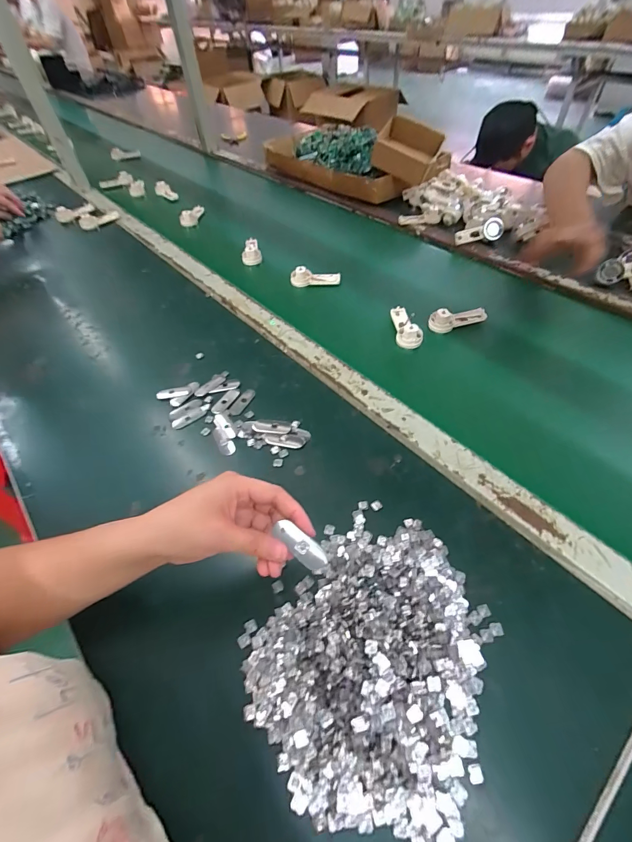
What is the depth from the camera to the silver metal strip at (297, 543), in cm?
28.0
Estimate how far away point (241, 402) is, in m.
0.53
